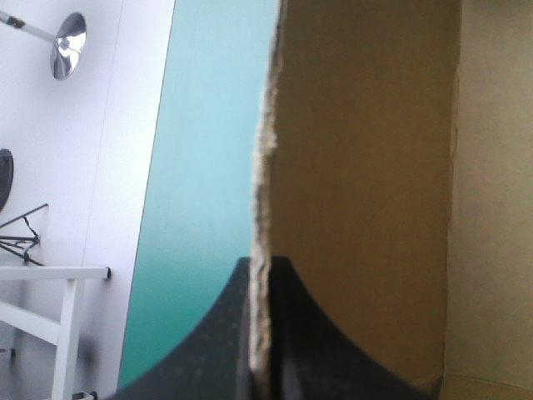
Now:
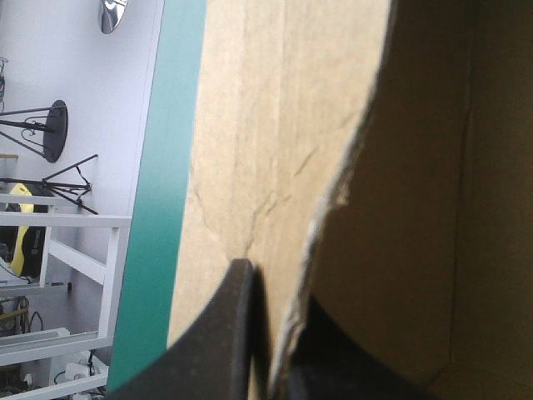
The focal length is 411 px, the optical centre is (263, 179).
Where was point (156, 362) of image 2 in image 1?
on the gripper
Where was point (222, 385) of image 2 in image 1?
on the gripper
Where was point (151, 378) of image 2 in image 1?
on the gripper
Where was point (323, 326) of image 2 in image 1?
on the gripper
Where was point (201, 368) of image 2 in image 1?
on the gripper
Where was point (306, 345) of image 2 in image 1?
on the gripper
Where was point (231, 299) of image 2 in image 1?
on the gripper
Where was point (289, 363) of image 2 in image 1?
on the gripper
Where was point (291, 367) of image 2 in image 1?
on the gripper
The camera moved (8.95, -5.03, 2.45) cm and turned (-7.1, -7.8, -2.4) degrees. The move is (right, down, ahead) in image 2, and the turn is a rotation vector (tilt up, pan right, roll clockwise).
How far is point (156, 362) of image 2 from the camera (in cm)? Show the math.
Same point in image 1: it moves with the camera, so can't triangulate
Depth by eye ≈ 6.9 cm
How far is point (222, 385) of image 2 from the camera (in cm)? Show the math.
Same point in image 1: it moves with the camera, so can't triangulate
Depth by eye ≈ 6.1 cm
